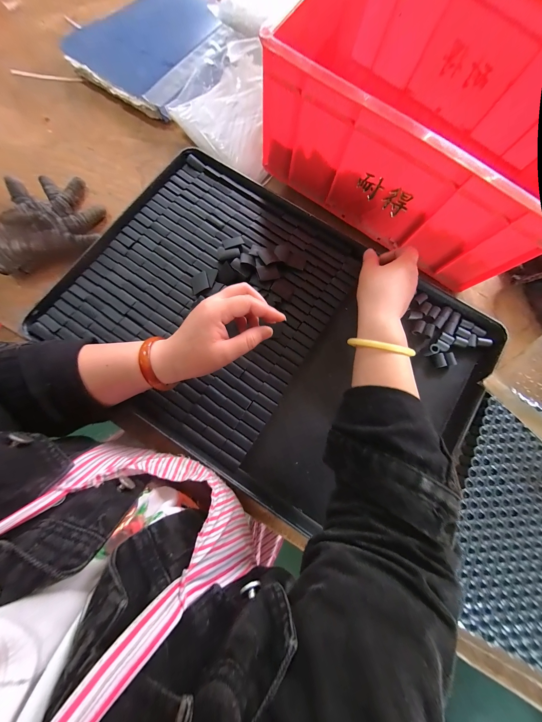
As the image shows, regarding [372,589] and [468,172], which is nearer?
[372,589]

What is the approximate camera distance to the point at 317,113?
0.27 m

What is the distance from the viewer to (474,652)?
0.981ft

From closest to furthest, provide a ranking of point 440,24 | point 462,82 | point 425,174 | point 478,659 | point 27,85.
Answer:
point 425,174, point 478,659, point 440,24, point 462,82, point 27,85

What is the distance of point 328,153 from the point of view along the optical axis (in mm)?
313

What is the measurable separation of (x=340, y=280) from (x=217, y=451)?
1.013 ft

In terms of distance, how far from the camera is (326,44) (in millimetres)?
342

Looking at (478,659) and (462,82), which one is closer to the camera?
(478,659)

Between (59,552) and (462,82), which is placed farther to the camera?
(462,82)

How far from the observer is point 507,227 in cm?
26.6

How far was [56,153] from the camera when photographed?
40.6cm

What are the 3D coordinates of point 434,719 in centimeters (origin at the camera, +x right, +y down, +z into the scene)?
(8.4, 18.5, 11.9)

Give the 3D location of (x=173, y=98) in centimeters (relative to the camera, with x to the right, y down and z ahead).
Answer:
(-17.0, -45.8, 40.2)

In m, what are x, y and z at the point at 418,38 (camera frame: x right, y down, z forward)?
(0.231, -0.506, 0.360)

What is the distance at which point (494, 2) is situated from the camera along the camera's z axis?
301mm

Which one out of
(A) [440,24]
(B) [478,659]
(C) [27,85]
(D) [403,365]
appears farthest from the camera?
(C) [27,85]

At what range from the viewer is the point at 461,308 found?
354 mm

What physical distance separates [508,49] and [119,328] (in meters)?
0.68

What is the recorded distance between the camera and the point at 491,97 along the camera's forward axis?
367 millimetres

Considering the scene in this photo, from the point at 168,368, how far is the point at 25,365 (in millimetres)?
155

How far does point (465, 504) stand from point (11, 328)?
0.68m

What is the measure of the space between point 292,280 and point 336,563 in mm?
324

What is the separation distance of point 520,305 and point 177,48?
2.510 ft
